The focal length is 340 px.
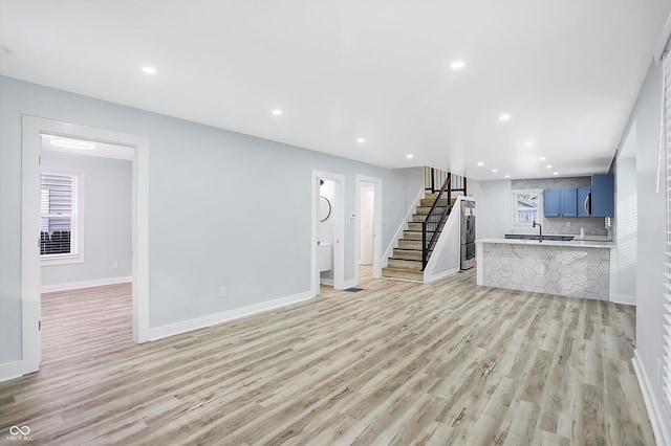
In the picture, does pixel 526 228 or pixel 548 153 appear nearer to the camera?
pixel 548 153

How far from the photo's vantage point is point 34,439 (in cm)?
206

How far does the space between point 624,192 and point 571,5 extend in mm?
4978

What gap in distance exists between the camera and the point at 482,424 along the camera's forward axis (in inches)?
87.7

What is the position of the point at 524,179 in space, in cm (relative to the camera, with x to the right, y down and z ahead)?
(538, -124, 955)

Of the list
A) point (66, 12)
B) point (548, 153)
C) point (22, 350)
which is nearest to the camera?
point (66, 12)

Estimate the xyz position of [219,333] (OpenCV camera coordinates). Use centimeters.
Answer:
(-137, 131, 397)

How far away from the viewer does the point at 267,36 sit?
2.15 meters

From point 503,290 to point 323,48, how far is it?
19.2 ft

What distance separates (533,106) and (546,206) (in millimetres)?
6568

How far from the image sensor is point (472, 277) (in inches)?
302

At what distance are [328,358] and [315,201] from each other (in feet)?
9.93

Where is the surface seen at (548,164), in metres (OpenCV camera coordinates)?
(4.45, -1.21, 7.00)

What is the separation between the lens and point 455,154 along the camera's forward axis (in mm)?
6000

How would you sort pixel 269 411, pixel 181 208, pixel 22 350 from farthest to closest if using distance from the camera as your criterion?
1. pixel 181 208
2. pixel 22 350
3. pixel 269 411

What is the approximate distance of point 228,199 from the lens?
446 centimetres

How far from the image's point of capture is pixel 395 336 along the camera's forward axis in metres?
3.89

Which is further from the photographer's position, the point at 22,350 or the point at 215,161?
the point at 215,161

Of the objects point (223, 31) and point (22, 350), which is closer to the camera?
point (223, 31)

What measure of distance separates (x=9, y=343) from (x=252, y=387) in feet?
6.91

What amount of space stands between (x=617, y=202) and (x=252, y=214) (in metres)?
6.07

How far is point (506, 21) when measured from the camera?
6.40 feet

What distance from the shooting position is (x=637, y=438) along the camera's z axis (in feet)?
6.86
